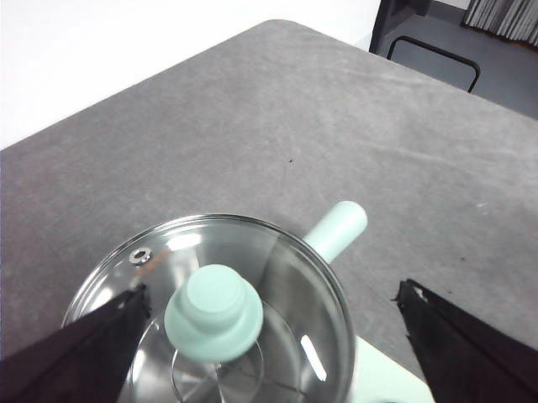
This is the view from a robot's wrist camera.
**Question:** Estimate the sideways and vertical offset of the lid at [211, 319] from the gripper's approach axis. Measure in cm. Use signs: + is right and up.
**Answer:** [-3.0, -4.1]

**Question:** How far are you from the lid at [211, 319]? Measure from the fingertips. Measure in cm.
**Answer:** 6.5

